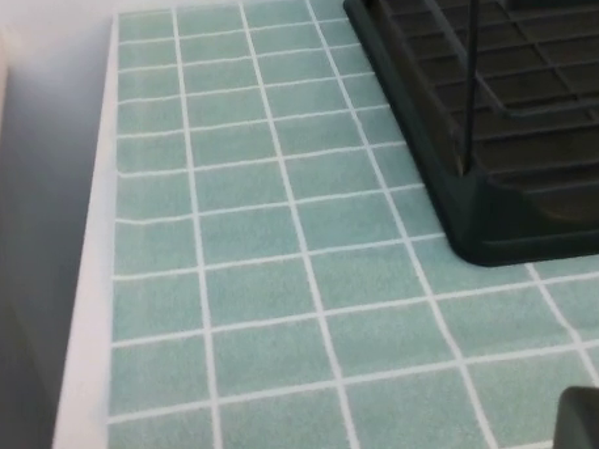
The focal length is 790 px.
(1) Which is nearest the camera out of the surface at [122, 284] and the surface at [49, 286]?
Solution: the surface at [122, 284]
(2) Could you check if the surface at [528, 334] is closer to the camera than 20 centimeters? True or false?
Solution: false
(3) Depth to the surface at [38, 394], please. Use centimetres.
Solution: 77.9 centimeters
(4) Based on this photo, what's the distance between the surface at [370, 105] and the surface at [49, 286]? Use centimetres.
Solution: 38.7 centimeters
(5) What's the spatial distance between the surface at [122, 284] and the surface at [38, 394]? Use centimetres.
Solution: 46.0 centimeters
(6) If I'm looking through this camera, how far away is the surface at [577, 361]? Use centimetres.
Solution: 32.6 centimeters
